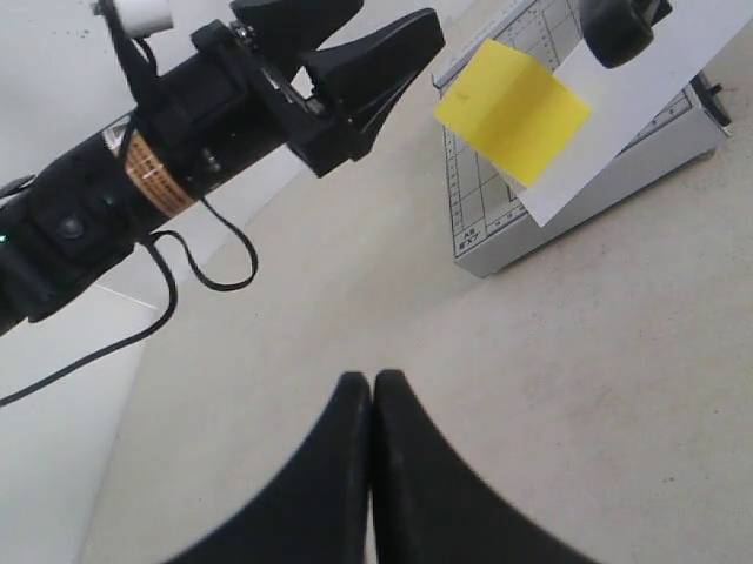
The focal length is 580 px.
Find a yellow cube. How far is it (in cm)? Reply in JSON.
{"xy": [512, 108], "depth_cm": 35.1}
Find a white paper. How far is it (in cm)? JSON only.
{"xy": [641, 99], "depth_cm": 33.8}
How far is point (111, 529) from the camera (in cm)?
85.5
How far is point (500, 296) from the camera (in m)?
0.417
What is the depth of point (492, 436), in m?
0.370
